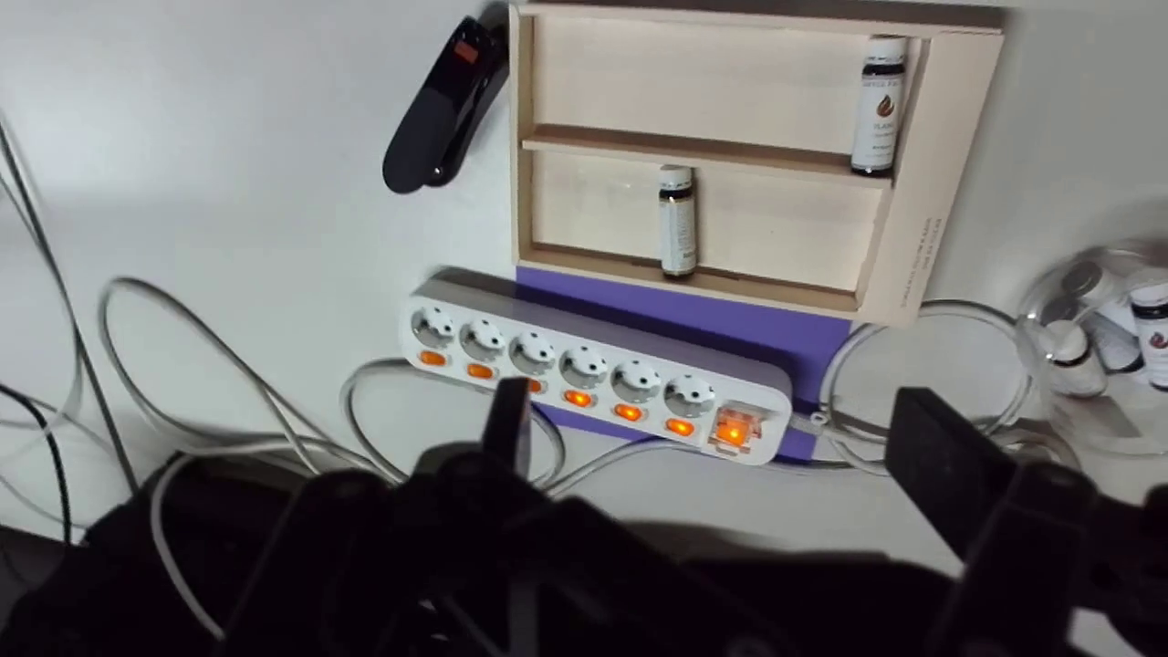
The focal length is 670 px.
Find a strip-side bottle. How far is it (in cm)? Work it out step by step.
Position in the image: (678, 229)
Edges: (675, 165), (680, 277)
Span in pixels = √((680 − 675)² + (277 − 165)²) = 112 px
Real span ≈ 8.0 cm
Depth = focal length × real span / span in pixels = 670 × 8.0 / 112 = 47.9 cm
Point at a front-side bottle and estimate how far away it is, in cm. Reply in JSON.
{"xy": [879, 109], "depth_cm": 39.9}
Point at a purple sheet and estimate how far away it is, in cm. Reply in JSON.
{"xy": [757, 329], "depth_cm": 51.4}
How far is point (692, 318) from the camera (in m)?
0.522
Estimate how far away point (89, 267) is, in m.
0.653
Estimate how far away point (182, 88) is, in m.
0.537
